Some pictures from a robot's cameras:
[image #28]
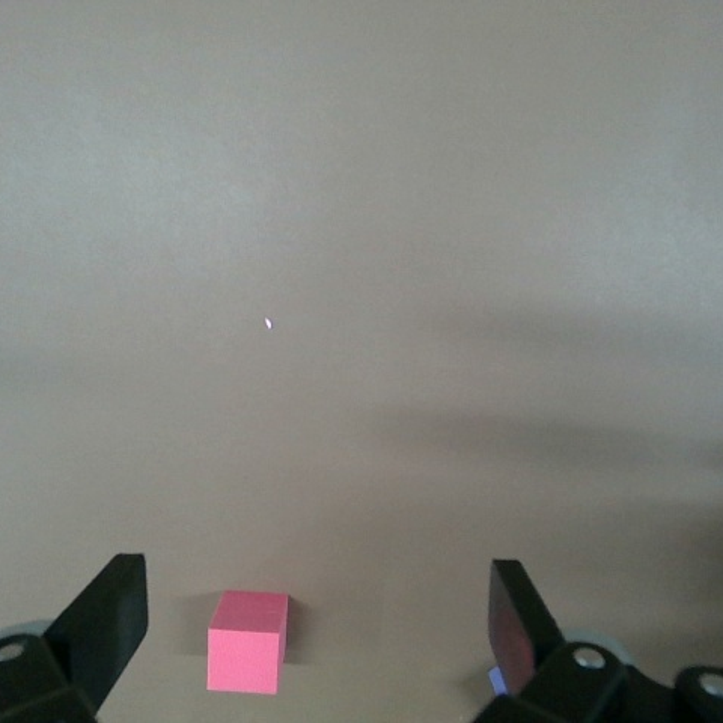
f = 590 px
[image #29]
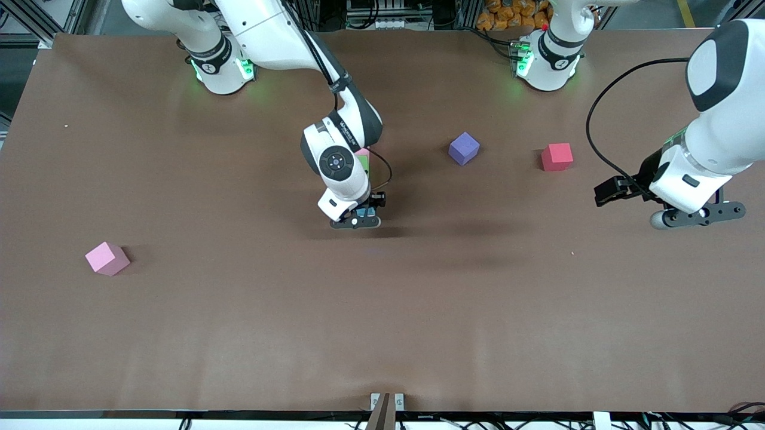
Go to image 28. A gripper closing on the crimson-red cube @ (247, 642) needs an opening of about 2.6 in.
